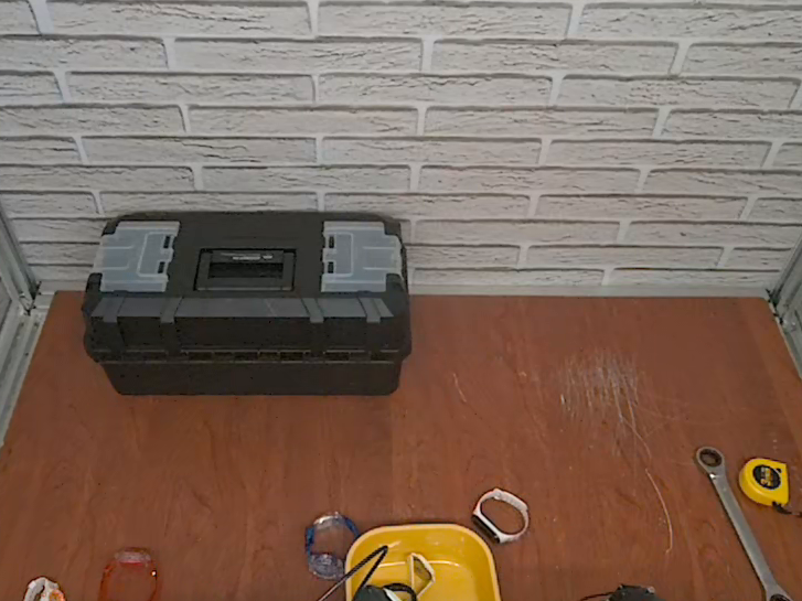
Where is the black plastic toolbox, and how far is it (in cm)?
(179, 304), 97.8 cm
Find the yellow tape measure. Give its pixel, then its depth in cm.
(766, 481), 99.5 cm
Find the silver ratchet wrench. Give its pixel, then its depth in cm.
(710, 459), 104.0 cm
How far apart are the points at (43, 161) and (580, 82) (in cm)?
72.5
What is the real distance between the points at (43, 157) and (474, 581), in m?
0.797
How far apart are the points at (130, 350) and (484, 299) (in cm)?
54.0
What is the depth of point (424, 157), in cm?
109.9
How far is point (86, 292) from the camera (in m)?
0.991
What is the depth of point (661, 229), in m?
1.195
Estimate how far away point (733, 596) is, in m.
0.928
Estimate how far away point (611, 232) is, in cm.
119.9
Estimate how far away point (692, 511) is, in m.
1.001
